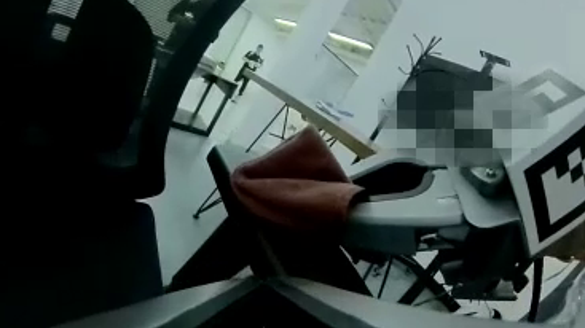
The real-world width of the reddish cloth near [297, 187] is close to 0.065 metres.
